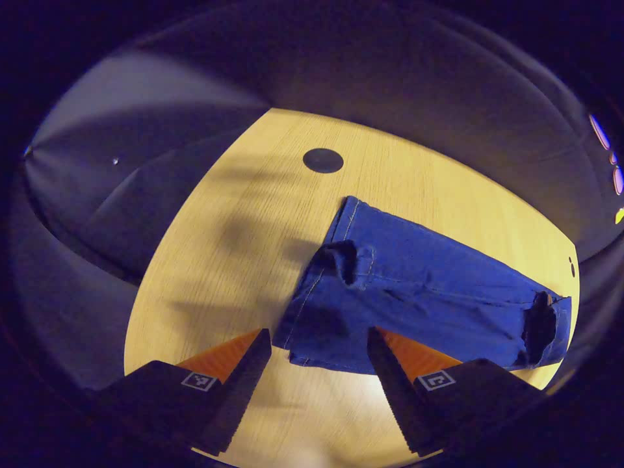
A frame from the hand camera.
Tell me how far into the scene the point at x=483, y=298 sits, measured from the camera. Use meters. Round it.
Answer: 0.20 m
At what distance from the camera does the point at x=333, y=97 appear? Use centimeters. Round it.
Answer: 26 cm
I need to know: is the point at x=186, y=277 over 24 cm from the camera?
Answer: no
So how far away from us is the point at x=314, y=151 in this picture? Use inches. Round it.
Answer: 11 in
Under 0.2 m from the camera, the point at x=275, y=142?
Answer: no
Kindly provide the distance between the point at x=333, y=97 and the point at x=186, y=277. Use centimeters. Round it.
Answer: 34 cm
